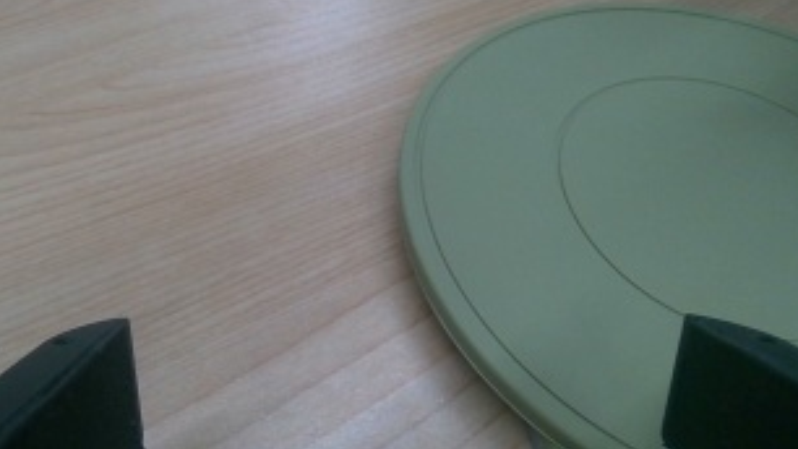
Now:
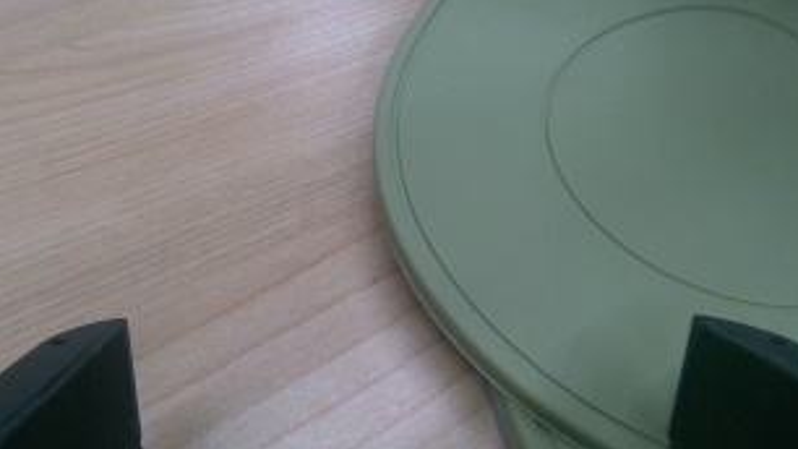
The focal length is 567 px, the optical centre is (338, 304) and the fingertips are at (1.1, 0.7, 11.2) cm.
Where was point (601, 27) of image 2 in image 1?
[607, 81]
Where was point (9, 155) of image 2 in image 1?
[55, 198]
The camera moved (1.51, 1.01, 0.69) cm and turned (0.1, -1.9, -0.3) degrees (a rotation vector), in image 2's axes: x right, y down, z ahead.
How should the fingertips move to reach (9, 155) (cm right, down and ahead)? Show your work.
Match in image 1: (55, 198)
Lens distortion: small
Corrected for the turn = (55, 198) rotated by (-0.1, 1.9, 0.3) degrees = (79, 199)
Parallax in x = 79 - 9 = 70 px
Pixels from centre = 79 - 338 = -259 px
Depth = (focal length * move right - pixels from centre * move ahead) / parallax = (567 * 1.51 - (-259) * 0.69) / 70 = (856.17 - (-178.71)) / 70 = 1034.88 / 70 = 14.8 cm
Right of the camera ≈ -8.7 cm
Down from the camera ≈ -4.0 cm
Offset = (right, down, depth) - fingertips = (-8.7, -4.0, 14.8) - (1.1, 0.7, 11.2) = (-9.8, -4.7, 3.6) cm
Between the fingers? no
